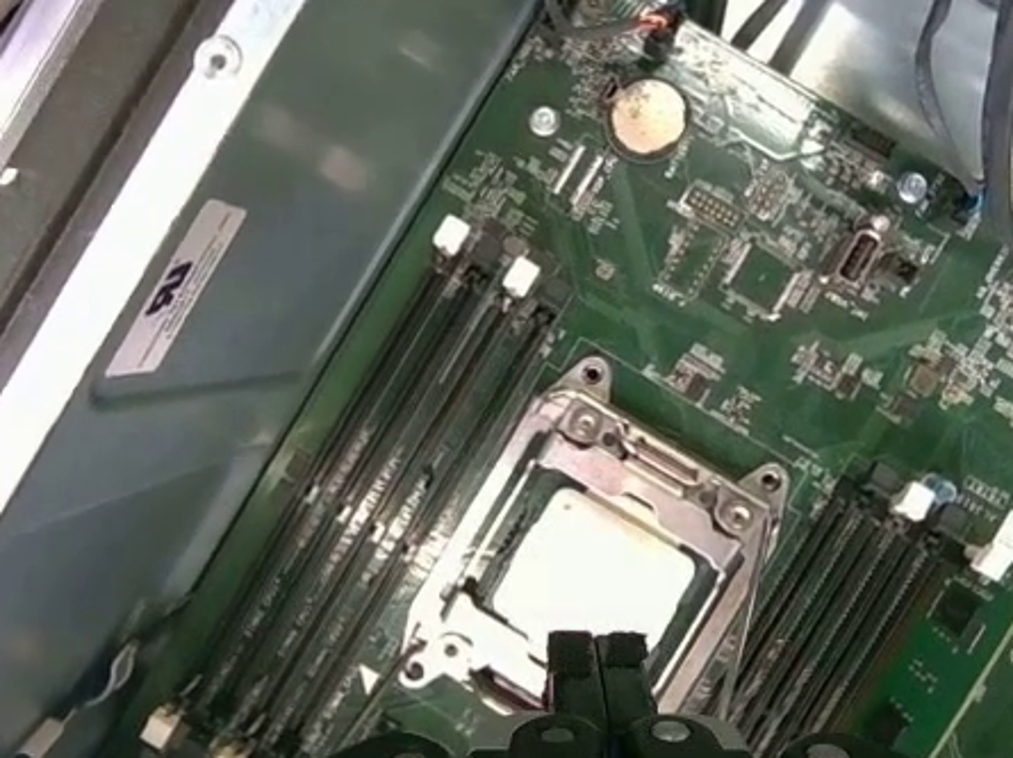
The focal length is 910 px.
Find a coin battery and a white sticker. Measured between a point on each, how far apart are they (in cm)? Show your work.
Coin battery: at (645, 112), depth ≈ 23.9 cm
White sticker: at (176, 287), depth ≈ 13.6 cm
Gap in the image plane ≈ 9.7 cm
Depth gap = 23.9 - 13.6 = 10.3 cm
Distance = √(gap in the image plane² + depth gap²) = √(9.7² + 10.3²) = 14.1 cm
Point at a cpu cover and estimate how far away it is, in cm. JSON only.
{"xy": [722, 529], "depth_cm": 23.7}
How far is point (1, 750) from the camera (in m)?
0.185
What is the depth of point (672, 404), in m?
0.244
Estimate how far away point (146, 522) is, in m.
0.194
